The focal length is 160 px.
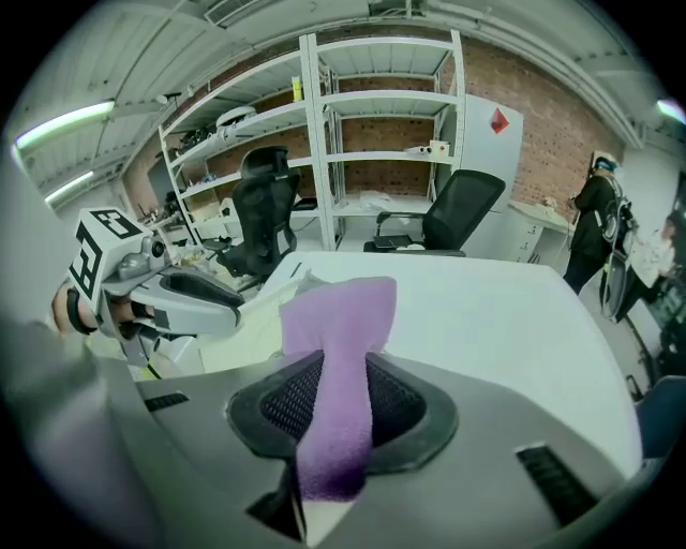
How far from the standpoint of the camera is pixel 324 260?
0.38m

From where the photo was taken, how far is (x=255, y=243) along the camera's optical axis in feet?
3.04

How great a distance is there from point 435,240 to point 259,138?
2.20m

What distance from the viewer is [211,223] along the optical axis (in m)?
1.62

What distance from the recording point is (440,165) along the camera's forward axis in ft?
4.28

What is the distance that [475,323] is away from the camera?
0.22 metres

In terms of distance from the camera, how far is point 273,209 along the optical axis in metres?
0.88

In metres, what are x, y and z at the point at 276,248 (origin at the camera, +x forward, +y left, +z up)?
(1.045, 0.466, 0.171)

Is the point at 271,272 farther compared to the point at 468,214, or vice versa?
the point at 271,272

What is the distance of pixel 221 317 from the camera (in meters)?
0.12

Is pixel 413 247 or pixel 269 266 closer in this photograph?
pixel 413 247

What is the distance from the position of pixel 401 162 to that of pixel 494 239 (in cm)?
122.6

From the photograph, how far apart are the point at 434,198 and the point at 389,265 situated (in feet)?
5.05

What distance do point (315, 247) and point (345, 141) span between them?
1.22 metres

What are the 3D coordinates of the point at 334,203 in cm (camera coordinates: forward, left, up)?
(141.3, 8.9, 64.4)

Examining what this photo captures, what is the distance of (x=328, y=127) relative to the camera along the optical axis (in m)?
1.19

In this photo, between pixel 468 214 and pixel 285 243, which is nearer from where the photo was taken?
pixel 468 214
